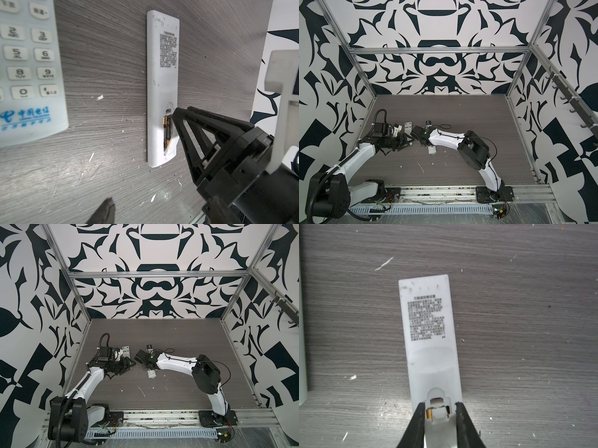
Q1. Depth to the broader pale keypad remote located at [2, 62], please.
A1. 100 mm

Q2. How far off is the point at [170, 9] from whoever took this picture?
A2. 222 mm

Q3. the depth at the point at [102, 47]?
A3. 163 mm

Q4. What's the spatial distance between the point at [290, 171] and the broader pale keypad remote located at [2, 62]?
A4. 219 mm

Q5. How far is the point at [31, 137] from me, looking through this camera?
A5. 115 mm

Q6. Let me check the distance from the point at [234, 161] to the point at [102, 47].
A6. 156 mm

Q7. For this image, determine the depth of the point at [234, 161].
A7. 140 mm

